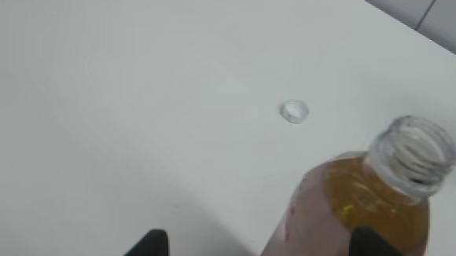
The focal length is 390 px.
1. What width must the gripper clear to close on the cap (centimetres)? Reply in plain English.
Probably around 3.6 centimeters.
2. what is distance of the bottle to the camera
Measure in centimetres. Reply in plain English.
Roughly 16.6 centimeters from the viewpoint.
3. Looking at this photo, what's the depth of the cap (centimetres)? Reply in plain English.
It's roughly 45.7 centimeters from the lens.
